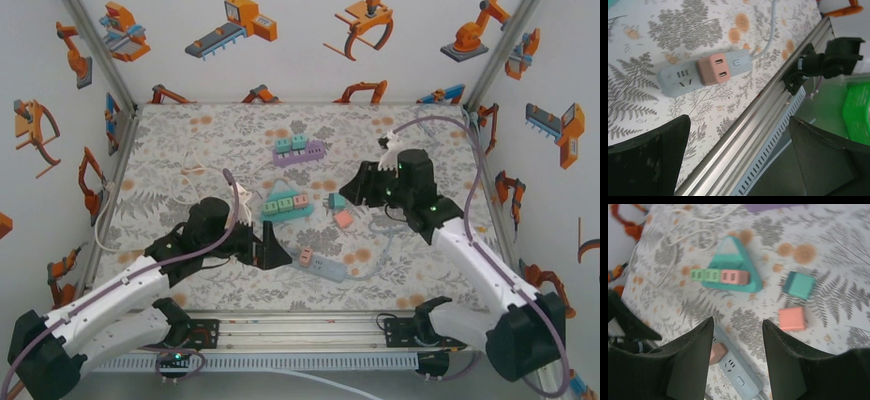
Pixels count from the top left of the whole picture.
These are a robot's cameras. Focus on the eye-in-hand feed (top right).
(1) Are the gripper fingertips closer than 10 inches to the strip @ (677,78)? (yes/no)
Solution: Yes.
